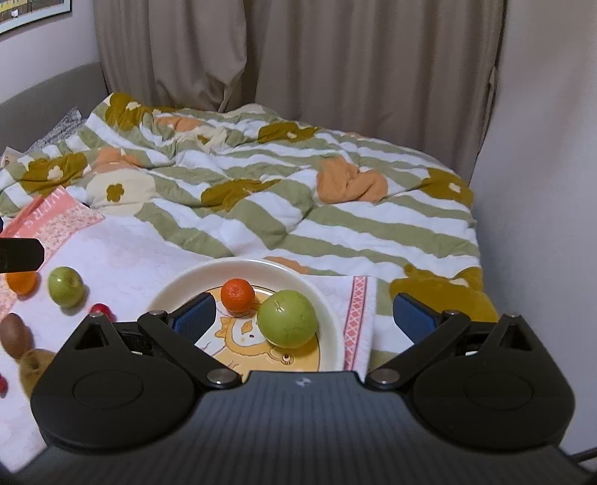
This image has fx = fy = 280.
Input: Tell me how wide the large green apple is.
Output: 5.4 cm
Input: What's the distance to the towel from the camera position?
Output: 33.7 cm
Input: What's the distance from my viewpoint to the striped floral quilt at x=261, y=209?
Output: 65.4 cm
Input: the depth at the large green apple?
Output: 23.6 cm
